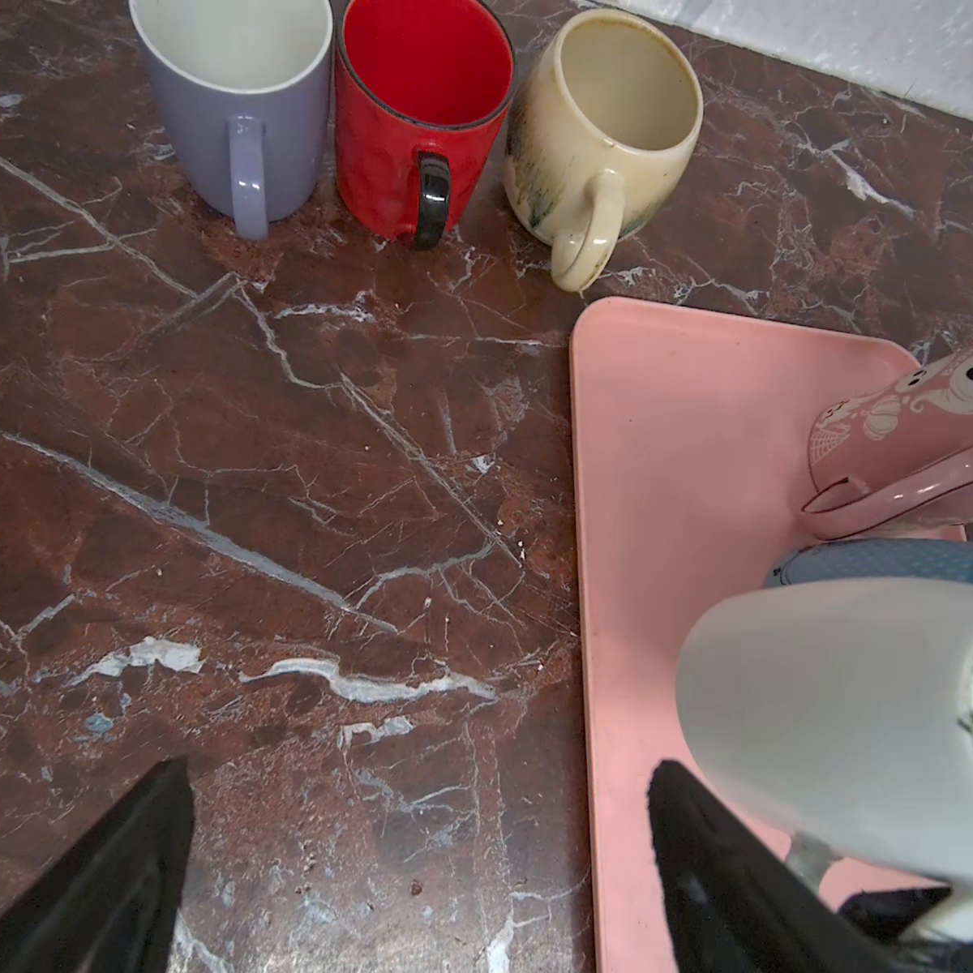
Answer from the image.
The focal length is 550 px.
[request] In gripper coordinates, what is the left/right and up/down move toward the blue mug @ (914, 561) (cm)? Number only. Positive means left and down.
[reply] (-23.2, 5.7)
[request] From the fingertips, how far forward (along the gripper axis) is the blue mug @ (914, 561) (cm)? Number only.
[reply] 15.0
